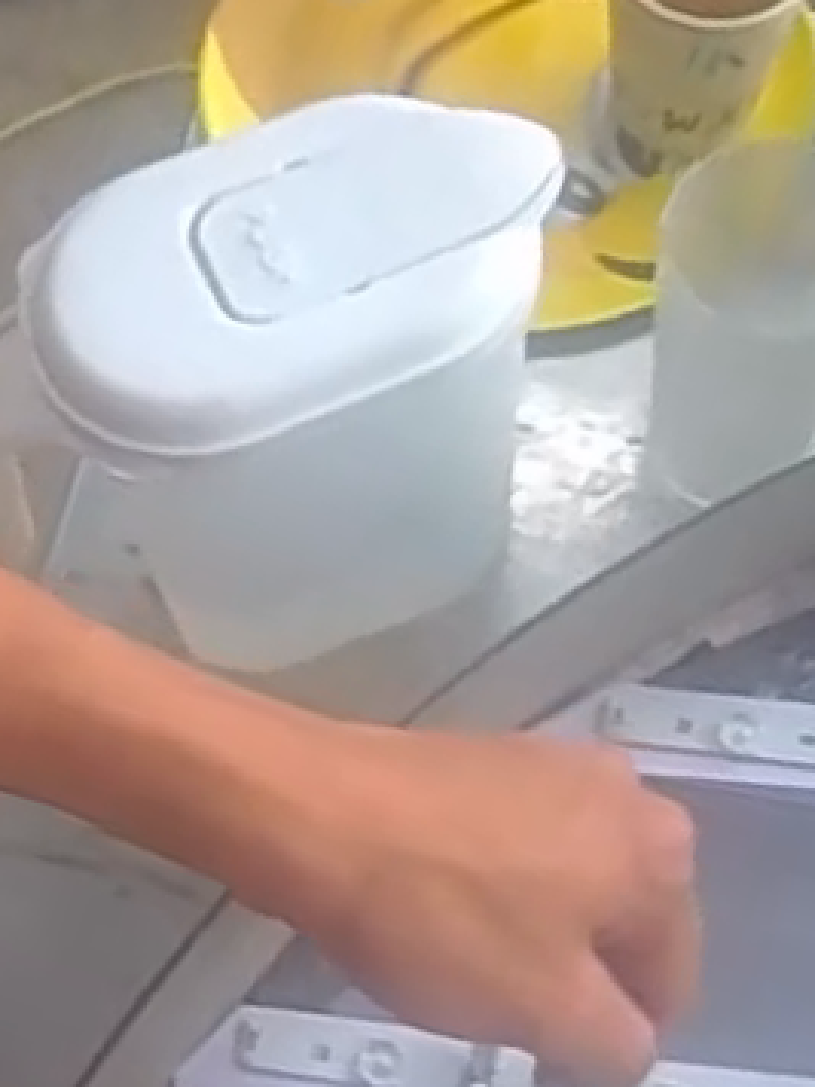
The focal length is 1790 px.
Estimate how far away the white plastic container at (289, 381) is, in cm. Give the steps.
Edges: (296, 109), (296, 665)
True size ≈ 17.7 cm
Size in pixels = 665 − 109 = 556 px
Distance = focal length × true size ÷ size in pixels = 1790 × 17.7 ÷ 556 = 57.0 cm
